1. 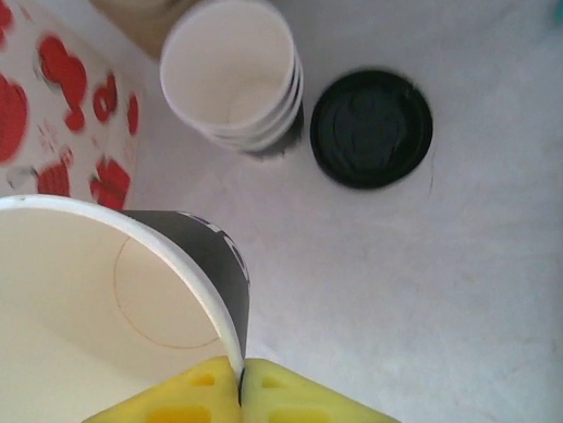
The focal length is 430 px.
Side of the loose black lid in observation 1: right.
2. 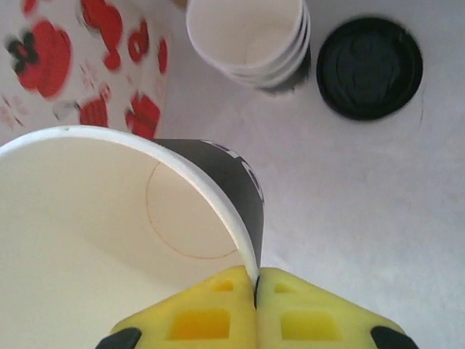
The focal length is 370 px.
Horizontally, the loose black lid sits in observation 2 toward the right.
